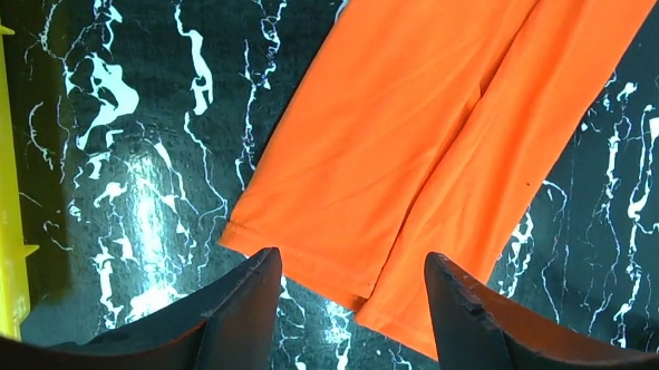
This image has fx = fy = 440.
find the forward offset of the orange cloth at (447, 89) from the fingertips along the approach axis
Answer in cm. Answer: About 19.4cm
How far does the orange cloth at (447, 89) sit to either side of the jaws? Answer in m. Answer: Right by 0.067m
